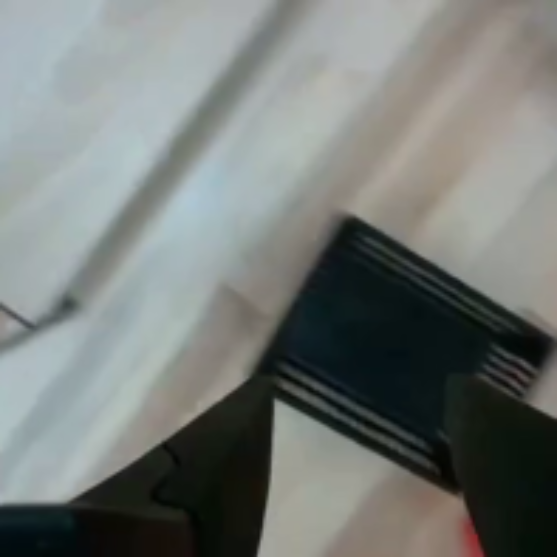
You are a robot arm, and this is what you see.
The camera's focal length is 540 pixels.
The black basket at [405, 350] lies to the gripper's right.
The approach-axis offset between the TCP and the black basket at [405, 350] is 20.9 cm.
